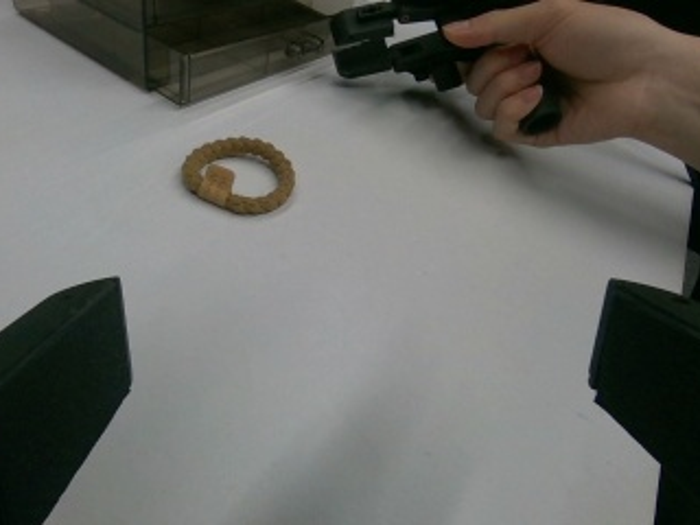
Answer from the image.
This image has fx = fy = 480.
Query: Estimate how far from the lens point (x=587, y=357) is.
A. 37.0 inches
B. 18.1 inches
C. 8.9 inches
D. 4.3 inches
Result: C. 8.9 inches
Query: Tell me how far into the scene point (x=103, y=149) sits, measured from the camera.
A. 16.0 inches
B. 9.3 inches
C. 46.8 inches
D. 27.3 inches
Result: B. 9.3 inches
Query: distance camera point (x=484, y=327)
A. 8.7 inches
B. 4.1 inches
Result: A. 8.7 inches
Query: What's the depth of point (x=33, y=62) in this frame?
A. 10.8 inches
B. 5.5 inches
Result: A. 10.8 inches
